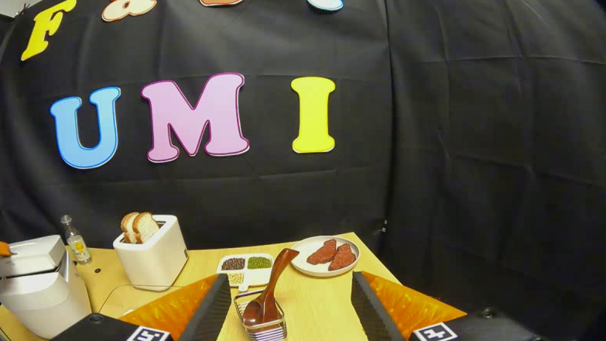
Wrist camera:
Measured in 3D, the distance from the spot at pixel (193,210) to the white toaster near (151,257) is 0.333 m.
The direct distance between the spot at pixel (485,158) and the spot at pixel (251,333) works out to 0.823 m.
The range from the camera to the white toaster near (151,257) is 0.459 m.
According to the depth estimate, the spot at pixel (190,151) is 0.747 m from the camera.
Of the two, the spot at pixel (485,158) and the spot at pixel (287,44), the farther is the spot at pixel (287,44).
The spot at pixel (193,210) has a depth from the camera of 0.782 m.
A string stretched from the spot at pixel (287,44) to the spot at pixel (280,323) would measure 0.912 m.
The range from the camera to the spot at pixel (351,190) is 0.964 m.
